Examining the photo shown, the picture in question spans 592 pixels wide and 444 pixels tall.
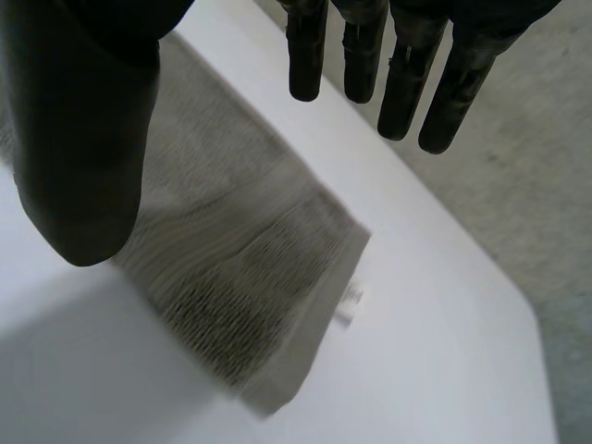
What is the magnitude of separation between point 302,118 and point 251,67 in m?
0.10

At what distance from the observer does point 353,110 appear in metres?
0.64

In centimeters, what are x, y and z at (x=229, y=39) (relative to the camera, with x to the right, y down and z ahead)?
(-8.8, -25.0, 50.5)

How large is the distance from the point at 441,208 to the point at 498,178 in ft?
0.32

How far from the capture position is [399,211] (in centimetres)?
49.8

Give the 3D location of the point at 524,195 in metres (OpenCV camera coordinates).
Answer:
(0.366, -0.037, 0.569)

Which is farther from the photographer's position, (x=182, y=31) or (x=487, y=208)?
(x=487, y=208)

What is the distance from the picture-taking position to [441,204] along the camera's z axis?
0.63 metres

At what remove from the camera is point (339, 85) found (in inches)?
25.66

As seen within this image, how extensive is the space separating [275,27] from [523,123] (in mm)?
444

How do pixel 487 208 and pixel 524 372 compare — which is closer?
pixel 524 372

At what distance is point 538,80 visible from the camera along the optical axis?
1.696 feet

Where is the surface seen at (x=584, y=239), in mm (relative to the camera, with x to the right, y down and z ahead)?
(443, 31, 549)

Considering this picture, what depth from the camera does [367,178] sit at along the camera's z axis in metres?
0.51

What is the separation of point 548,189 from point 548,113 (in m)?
0.11

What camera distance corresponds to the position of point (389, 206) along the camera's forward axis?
49.2cm

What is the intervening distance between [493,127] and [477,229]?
171 millimetres

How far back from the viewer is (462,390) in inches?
12.45

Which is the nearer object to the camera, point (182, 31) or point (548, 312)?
point (182, 31)

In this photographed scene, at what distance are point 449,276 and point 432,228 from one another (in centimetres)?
9.2

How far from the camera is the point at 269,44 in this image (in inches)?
23.13
